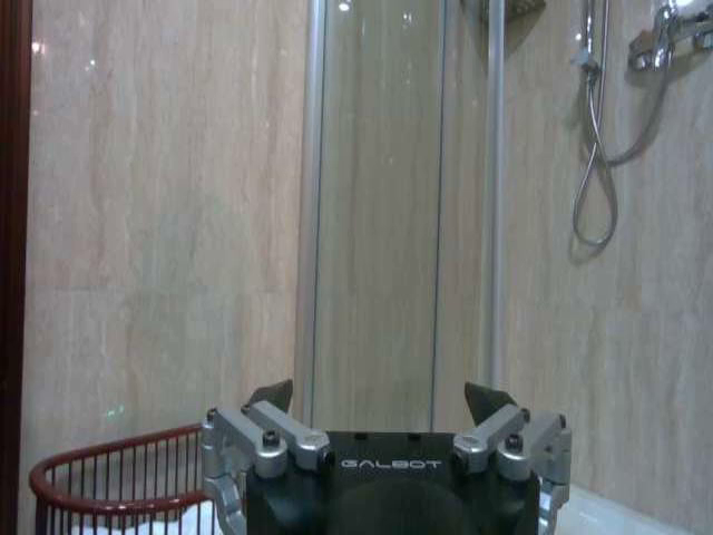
Check if pixel (29, 509) is closer to camera than pixel (635, 147).
(a) No (b) Yes
b
Which is more close to camera, pixel (482, 177) or pixel (569, 290)?
(a) pixel (482, 177) (b) pixel (569, 290)
a
Which is at less depth: pixel (648, 235) or pixel (380, 315)?
(a) pixel (380, 315) (b) pixel (648, 235)
a
Pixel (484, 265) is how far from the camera?
(a) 123.2 cm (b) 29.2 cm (c) 60.0 cm
c
Kindly provide the distance between pixel (648, 235) and pixel (635, 147).
(a) 21.3 cm (b) 2.4 cm (c) 10.3 cm (d) 5.0 cm
a
